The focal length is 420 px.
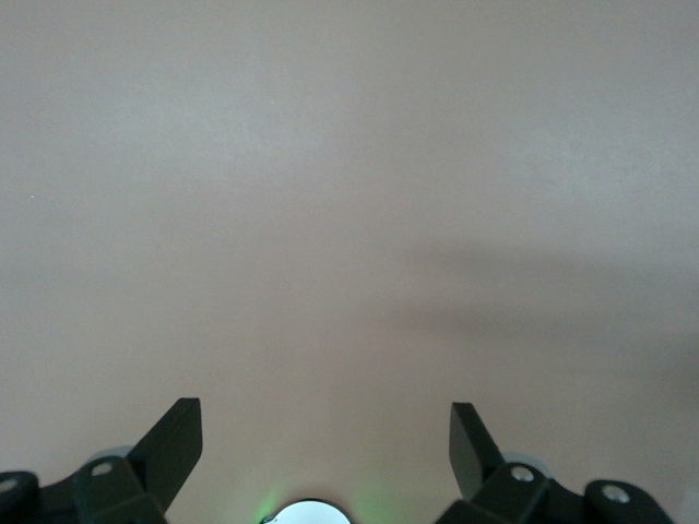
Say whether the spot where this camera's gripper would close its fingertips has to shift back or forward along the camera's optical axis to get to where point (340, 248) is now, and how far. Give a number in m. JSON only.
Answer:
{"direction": "forward", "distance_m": 0.469}

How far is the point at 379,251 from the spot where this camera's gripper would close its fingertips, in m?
0.479

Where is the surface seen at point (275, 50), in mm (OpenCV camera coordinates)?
(-107, -300, 584)

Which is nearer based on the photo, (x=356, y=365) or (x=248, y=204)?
(x=248, y=204)

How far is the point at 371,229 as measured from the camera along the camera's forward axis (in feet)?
2.058

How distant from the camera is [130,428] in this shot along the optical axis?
0.692 metres

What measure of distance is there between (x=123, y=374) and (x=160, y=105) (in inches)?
16.60

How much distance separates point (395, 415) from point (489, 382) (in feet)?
0.520

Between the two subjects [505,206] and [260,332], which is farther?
[260,332]

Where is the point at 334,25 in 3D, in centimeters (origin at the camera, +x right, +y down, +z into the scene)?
(-2.5, -33.1, 57.6)

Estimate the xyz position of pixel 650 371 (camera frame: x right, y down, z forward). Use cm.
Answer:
(47.0, 16.6, 66.2)

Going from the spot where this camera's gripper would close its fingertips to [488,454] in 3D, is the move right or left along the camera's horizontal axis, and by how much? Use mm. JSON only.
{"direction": "right", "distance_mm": 48}

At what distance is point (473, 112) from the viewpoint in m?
0.596

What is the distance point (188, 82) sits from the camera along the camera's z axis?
593 millimetres

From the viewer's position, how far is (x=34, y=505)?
97mm

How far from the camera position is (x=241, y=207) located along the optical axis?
0.624 metres

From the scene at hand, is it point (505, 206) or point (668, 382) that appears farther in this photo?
point (668, 382)

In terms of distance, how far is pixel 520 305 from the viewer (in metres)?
0.646

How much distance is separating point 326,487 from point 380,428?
14.3 centimetres

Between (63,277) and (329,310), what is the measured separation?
1.353ft

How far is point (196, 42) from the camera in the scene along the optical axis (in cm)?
58.3

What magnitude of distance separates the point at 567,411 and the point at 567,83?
19.64 inches

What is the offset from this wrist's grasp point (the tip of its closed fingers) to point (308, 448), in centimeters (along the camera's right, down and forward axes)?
(-6.3, 23.7, 53.1)

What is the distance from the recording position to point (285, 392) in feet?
2.222
